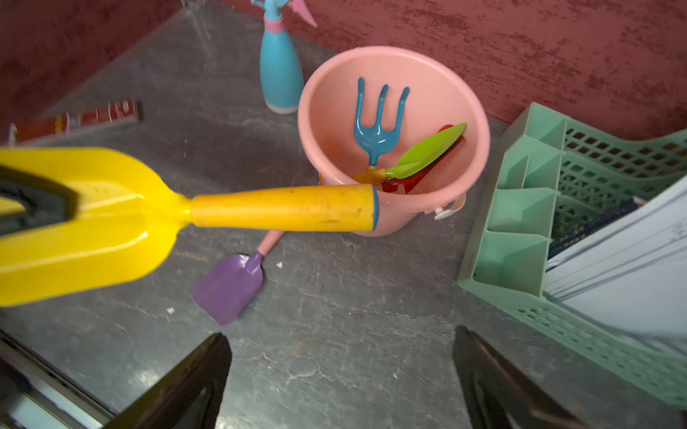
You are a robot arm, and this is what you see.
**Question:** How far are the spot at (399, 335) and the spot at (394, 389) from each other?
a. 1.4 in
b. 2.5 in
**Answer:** b. 2.5 in

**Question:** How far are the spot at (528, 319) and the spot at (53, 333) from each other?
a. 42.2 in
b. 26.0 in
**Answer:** b. 26.0 in

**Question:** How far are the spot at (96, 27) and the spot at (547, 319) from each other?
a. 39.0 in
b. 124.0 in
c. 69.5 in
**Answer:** a. 39.0 in

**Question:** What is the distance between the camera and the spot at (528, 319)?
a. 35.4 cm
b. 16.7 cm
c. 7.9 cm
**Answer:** a. 35.4 cm

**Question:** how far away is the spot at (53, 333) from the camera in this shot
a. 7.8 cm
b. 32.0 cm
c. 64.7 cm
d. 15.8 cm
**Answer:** b. 32.0 cm

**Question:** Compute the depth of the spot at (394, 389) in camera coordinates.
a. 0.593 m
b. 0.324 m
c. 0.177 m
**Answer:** b. 0.324 m

